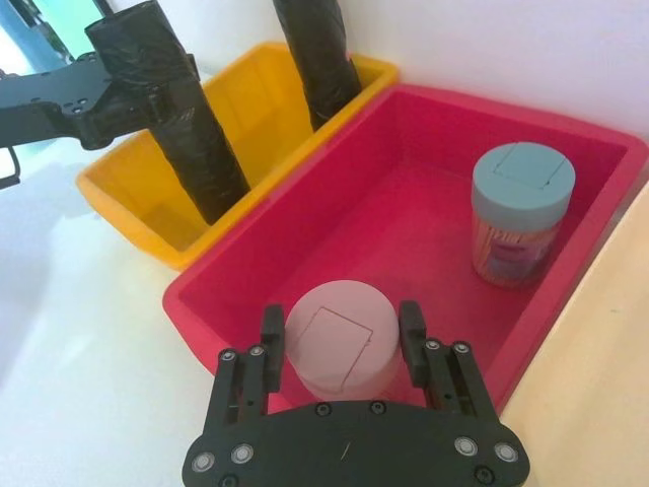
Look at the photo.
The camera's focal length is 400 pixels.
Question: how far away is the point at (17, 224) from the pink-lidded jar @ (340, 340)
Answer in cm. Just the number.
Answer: 44.5

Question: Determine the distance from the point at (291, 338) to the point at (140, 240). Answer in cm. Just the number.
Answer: 15.8

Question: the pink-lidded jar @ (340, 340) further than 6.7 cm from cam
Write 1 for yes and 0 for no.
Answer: 1

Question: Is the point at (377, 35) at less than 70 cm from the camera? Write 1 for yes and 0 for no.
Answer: 1

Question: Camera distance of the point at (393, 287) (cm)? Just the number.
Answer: 28.1

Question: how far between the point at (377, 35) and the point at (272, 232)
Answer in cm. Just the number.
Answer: 18.9

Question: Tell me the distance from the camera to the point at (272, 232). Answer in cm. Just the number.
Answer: 27.4

